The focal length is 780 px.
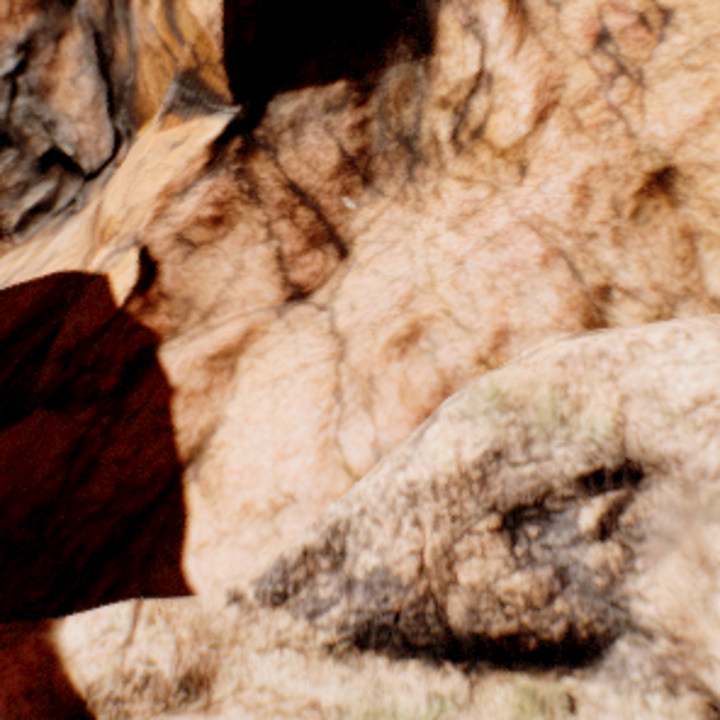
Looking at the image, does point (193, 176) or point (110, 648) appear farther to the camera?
point (193, 176)

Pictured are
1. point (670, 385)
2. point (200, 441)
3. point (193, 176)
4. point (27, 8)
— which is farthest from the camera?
point (27, 8)

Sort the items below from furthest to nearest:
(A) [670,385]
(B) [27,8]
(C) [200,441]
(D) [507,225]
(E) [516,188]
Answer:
1. (B) [27,8]
2. (E) [516,188]
3. (D) [507,225]
4. (C) [200,441]
5. (A) [670,385]

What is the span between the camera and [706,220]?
777 cm

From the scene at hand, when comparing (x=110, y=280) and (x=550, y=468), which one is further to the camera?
(x=110, y=280)

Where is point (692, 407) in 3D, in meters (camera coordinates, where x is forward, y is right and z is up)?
(4.46, 1.87, -0.23)

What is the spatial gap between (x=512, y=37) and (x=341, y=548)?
7108mm

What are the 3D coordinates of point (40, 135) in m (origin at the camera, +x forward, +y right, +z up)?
(13.54, -5.72, 4.07)

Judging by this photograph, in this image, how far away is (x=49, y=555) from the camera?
7.10m

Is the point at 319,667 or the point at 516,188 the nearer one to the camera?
the point at 319,667

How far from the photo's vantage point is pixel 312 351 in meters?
7.86

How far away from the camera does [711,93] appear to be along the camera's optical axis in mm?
8135

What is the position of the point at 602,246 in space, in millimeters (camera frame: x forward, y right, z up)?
(7969, 2526, 1211)

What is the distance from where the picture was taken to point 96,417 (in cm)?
770

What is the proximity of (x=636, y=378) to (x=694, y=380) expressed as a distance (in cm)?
32

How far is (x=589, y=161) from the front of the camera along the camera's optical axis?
839 centimetres

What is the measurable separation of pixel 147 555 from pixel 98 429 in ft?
4.50

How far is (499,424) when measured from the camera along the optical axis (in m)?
4.92

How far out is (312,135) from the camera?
10327mm

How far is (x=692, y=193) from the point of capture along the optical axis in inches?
311

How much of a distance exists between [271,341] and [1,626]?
11.8 ft

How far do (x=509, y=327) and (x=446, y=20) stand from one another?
527 centimetres

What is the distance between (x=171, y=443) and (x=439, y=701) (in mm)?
3497
